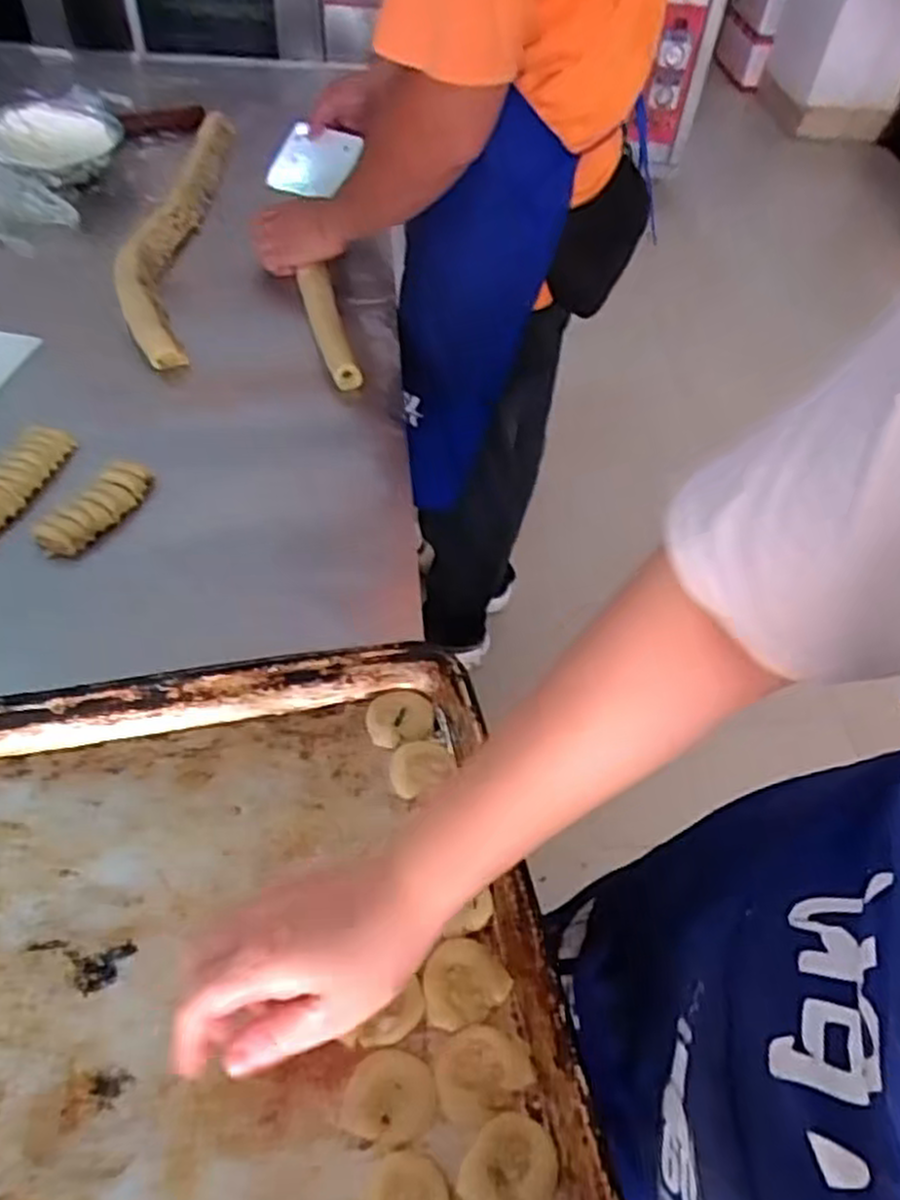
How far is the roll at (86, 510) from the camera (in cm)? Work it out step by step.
Edge pixels: (42, 552), (147, 469)
Physical size ≈ 12.3 cm
Size in the image = √((147 − 42)² + (552 − 469)²) = 134 px
Focal length ≈ 780 px
Depth = focal length × physical size / size in the image = 780 × 12.3 / 134 = 71.6 cm
